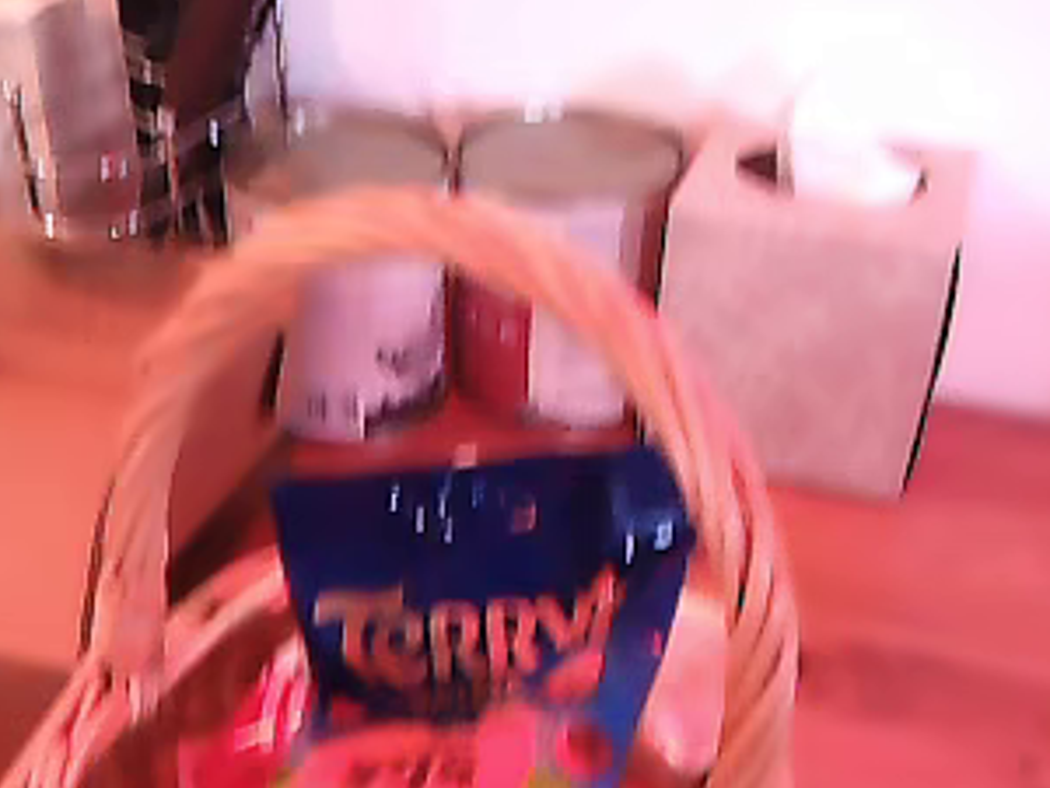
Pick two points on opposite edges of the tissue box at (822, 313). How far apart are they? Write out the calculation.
Physical size ~ 11.3 cm
Edges: (659, 294), (948, 328)
Size in pixels = sqrt((948 - 659)**2 + (328 - 294)**2) = 291 px
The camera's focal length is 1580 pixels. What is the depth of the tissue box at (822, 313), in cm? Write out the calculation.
Depth = focal length * physical size / size in pixels = 1580 * 11.3 / 291 = 61.4 cm
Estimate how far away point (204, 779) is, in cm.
41.8
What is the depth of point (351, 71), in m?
0.76
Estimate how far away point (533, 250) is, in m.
0.30
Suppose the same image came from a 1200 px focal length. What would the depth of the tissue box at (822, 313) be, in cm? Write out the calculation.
Depth = focal length * physical size / size in pixels = 1200 * 11.3 / 291 = 46.6 cm
